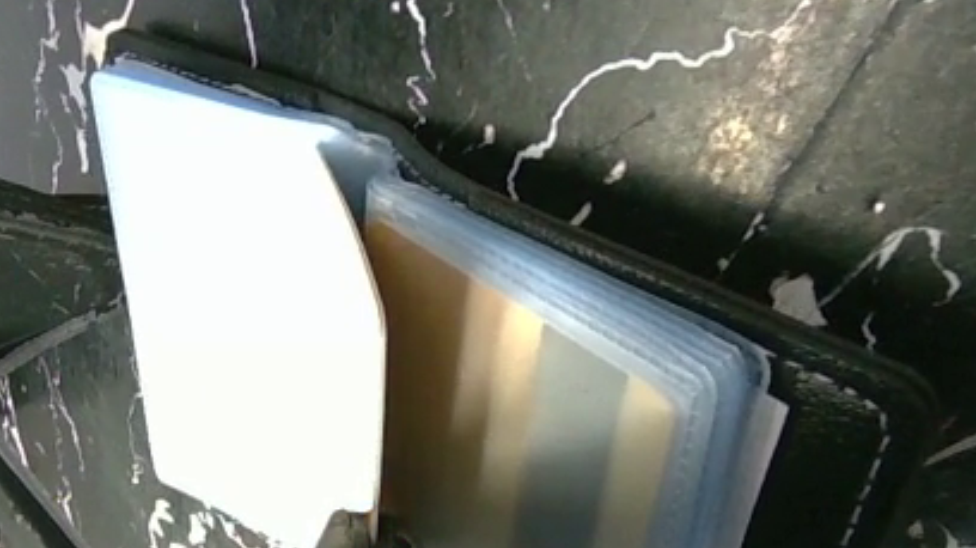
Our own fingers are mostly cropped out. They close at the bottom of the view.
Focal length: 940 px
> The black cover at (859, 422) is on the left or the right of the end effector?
right
